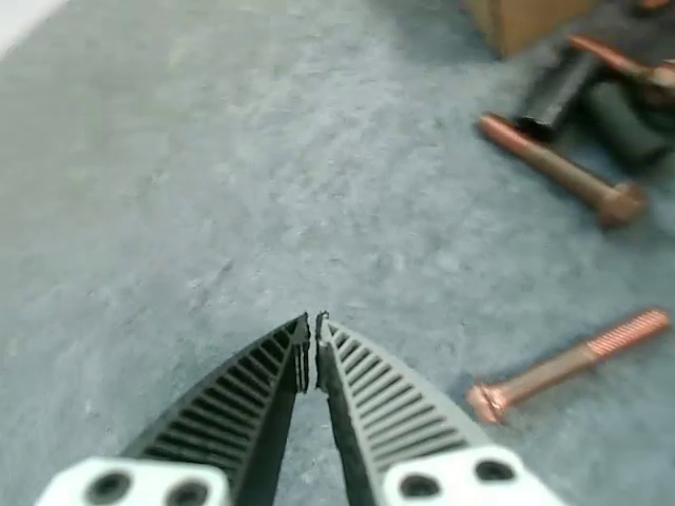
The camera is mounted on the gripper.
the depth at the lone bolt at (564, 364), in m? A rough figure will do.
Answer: 0.17 m
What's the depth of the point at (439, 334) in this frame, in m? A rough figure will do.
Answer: 0.20 m
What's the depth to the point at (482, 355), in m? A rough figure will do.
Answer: 0.19 m
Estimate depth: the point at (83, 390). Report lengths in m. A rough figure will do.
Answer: 0.28 m
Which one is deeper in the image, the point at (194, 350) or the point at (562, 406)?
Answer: the point at (194, 350)
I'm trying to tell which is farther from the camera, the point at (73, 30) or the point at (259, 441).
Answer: the point at (73, 30)
